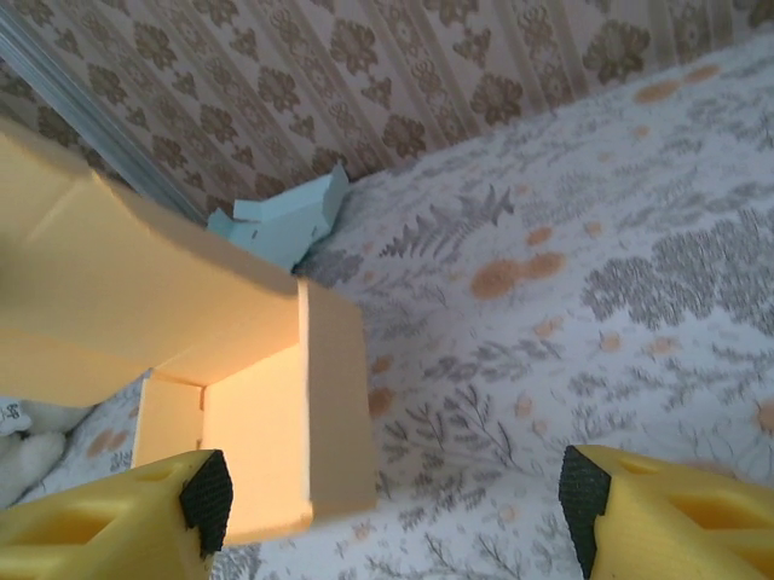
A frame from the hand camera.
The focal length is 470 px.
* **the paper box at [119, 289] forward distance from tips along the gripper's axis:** 114 millimetres.
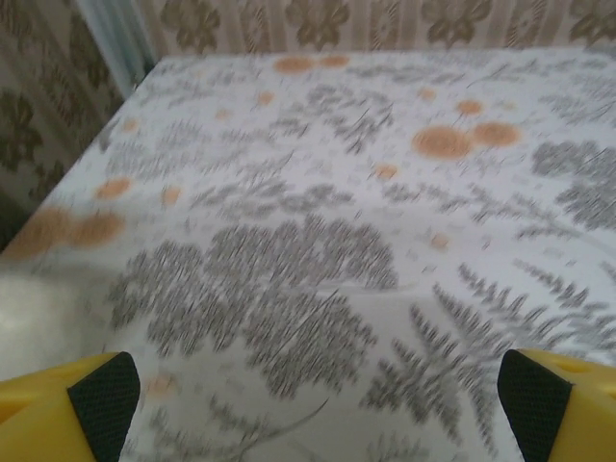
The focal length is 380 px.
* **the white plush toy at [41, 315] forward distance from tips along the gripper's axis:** 38 millimetres.
